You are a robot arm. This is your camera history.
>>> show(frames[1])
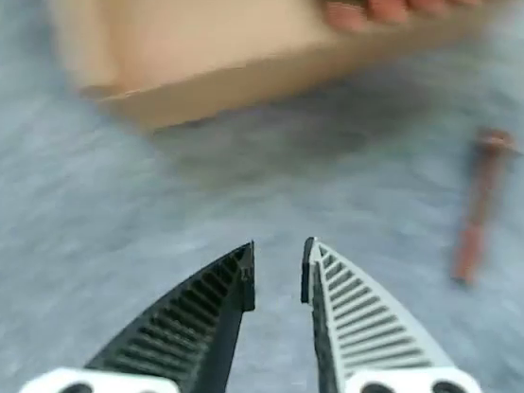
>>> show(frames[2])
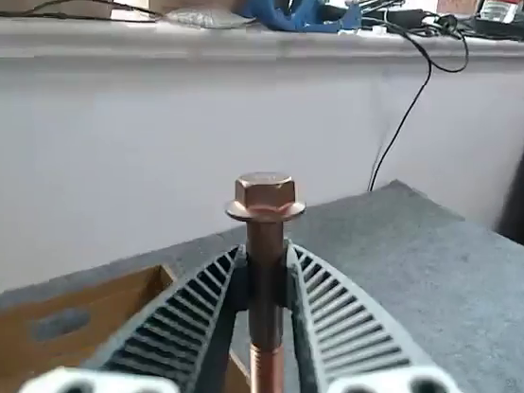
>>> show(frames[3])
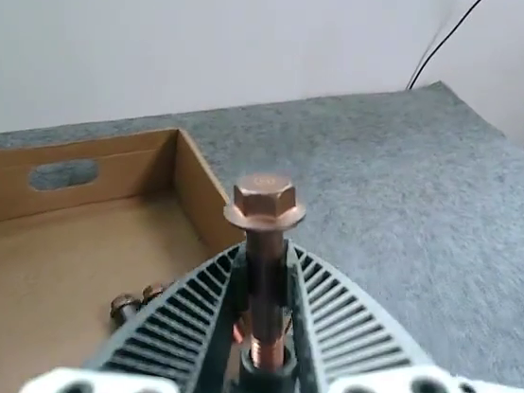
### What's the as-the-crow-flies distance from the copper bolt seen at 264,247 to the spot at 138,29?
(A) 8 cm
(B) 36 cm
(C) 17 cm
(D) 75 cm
B

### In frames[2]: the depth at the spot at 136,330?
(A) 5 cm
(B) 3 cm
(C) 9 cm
C

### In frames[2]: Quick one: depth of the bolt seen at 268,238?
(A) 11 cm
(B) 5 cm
A

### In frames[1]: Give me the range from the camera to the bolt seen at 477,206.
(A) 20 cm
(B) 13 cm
A

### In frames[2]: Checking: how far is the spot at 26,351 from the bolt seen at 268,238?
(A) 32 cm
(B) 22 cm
A

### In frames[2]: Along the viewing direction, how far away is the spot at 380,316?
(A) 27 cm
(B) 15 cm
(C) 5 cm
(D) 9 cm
D

